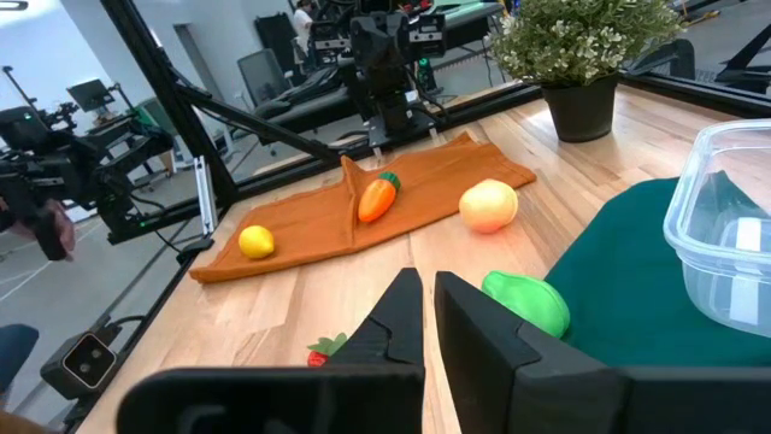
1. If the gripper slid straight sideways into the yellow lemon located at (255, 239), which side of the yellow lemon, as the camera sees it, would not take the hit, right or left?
left
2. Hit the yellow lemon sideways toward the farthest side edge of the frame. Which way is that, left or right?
right
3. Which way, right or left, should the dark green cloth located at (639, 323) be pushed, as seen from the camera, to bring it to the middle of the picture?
left
